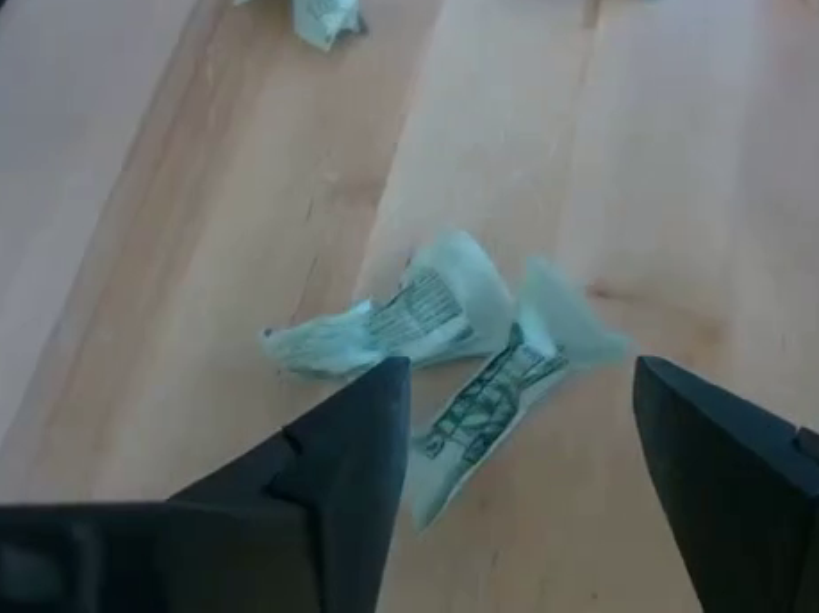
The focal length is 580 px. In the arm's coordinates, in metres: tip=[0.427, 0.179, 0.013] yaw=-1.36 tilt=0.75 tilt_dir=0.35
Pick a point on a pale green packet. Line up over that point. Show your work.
Pale green packet: pixel (441, 321)
Where the gripper would land: (540, 401)
Offset right in the picture ≈ -0.021 m
Offset up in the picture ≈ 0.019 m
Picture right, in the arm's axes = (cos(yaw), sin(yaw)) = (cos(-1.36), sin(-1.36)) = (0.209, -0.978)
Picture up, in the arm's axes = (-sin(yaw), cos(yaw)) = (0.978, 0.209)
Move = offset right · picture right + offset up · picture up = -0.021 · (0.209, -0.978) + 0.019 · (0.978, 0.209) = (0.014, 0.025) m
Target = tip + move = (0.427, 0.179) + (0.014, 0.025) = (0.441, 0.204) m
Distance to move = √(0.014² + 0.025²) = 0.029 m
Lined up before the move (within 0.02 m)? 0.029 ≥ 0.02, so no
